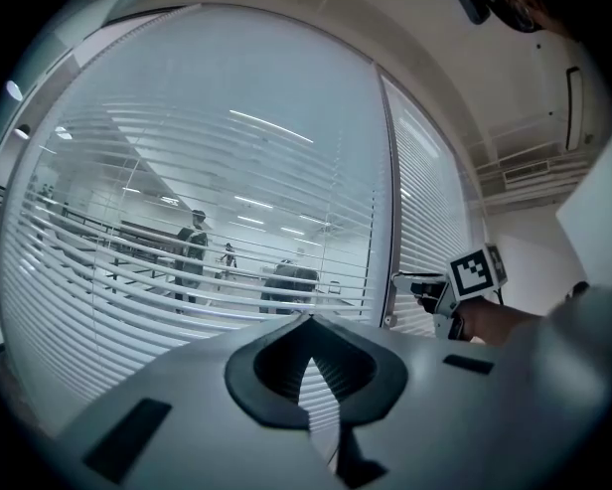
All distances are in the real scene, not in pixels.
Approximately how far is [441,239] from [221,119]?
768mm

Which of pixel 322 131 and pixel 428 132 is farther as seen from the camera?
pixel 428 132

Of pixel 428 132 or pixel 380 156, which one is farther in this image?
pixel 428 132

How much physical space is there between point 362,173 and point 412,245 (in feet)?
0.80

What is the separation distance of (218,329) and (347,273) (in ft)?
0.79

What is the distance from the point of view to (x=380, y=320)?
0.29 metres

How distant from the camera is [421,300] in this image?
0.718 ft

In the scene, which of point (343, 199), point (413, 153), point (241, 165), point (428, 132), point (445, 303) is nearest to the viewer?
point (445, 303)

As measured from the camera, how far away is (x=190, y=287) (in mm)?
175

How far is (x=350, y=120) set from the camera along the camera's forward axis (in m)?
0.31

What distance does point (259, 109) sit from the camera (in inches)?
8.74

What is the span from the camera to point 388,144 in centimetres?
36.0

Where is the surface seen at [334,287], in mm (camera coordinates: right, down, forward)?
(53, 80, 270)

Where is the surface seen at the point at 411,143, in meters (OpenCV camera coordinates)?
(0.418, -0.406, 0.452)

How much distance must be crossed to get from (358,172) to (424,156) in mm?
498

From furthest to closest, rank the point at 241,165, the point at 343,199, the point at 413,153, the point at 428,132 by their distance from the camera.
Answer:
the point at 428,132
the point at 413,153
the point at 343,199
the point at 241,165

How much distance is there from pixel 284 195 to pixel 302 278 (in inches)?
5.63

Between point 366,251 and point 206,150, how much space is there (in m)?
0.35

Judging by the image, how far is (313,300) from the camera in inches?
9.91

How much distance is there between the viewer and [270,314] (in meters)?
0.22

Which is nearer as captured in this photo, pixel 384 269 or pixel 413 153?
pixel 384 269

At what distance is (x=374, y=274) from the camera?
0.30 m

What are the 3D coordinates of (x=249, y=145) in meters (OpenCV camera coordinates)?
(-0.094, -0.166, 0.216)
